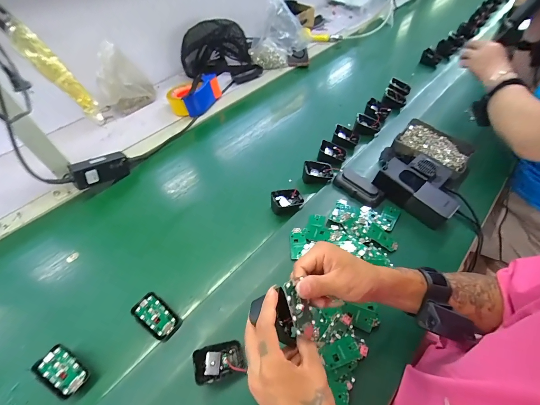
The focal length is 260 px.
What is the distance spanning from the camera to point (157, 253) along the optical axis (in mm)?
774

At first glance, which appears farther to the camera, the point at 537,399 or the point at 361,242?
the point at 361,242

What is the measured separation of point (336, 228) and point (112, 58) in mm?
707

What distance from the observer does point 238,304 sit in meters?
0.439

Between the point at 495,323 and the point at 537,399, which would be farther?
the point at 495,323

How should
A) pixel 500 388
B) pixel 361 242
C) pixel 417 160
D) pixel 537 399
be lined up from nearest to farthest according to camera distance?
pixel 537 399
pixel 500 388
pixel 361 242
pixel 417 160

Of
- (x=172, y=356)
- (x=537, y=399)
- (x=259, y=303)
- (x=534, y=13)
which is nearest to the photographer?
(x=537, y=399)

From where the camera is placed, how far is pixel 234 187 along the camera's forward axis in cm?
80.5

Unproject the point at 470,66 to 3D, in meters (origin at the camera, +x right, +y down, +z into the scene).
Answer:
(0.538, -0.366, 0.703)

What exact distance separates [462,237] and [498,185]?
0.558 ft

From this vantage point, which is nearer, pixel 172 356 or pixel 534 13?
pixel 172 356

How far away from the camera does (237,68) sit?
91.0 centimetres

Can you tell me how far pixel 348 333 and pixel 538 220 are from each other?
1.935 feet

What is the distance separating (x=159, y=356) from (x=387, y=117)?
763mm

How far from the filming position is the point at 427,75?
3.072 ft

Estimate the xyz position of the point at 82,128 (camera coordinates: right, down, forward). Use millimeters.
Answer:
(-547, -216, 766)

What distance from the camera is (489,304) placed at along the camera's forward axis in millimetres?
342

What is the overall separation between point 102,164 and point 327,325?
22.07 inches

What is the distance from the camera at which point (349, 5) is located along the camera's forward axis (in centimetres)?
126.8

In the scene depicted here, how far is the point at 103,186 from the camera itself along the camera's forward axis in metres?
0.600

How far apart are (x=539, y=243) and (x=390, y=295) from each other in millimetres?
594

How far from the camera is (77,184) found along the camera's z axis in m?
0.550

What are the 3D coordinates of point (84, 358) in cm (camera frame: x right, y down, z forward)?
(-43.6, 36.7, 61.5)
